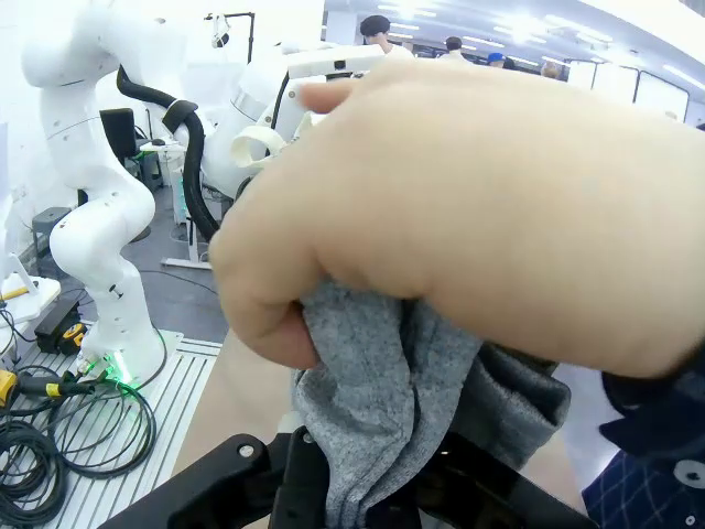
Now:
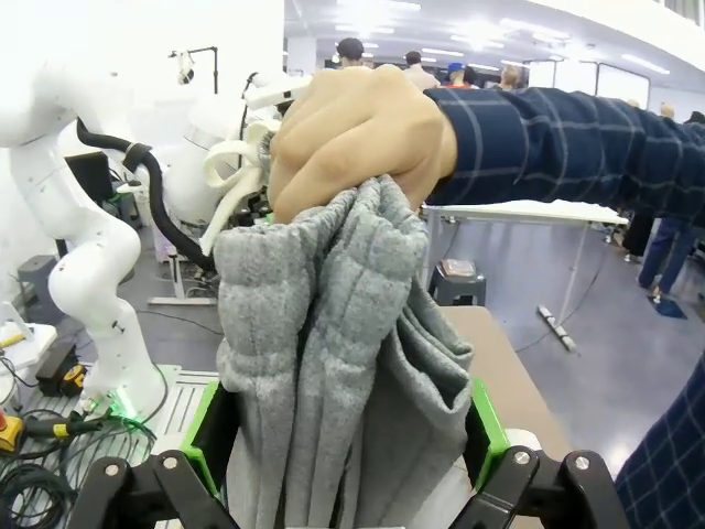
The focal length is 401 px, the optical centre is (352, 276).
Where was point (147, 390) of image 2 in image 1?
[144, 356]
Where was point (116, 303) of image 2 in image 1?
[118, 266]
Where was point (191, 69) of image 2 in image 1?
[226, 34]
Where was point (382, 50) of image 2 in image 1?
[423, 32]
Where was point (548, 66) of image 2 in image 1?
[588, 67]
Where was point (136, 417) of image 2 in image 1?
[130, 382]
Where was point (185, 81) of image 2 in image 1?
[219, 44]
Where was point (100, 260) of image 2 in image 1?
[107, 220]
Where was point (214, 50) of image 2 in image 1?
[251, 16]
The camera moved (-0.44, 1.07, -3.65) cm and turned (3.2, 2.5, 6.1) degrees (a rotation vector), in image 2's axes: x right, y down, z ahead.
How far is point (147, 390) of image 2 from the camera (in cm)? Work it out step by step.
Same point in image 1: (144, 356)
Lens distortion: too large to triangulate
Depth by eye ≈ 75.1 cm
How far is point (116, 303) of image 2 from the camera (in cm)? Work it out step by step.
Same point in image 1: (118, 266)
Lens distortion: too large to triangulate
Depth by eye ≈ 64.9 cm
